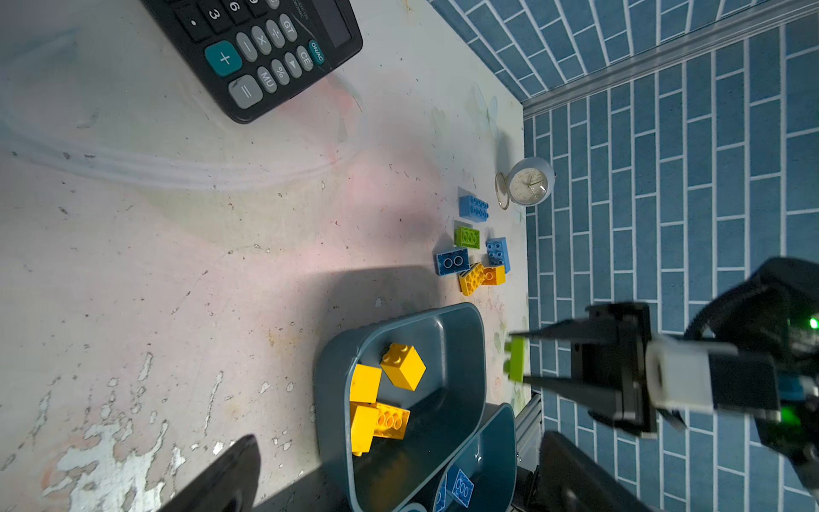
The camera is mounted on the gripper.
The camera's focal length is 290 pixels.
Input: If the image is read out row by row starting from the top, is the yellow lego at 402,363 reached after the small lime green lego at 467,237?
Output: yes
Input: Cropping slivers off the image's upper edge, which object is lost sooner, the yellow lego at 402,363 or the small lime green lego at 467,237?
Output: the small lime green lego
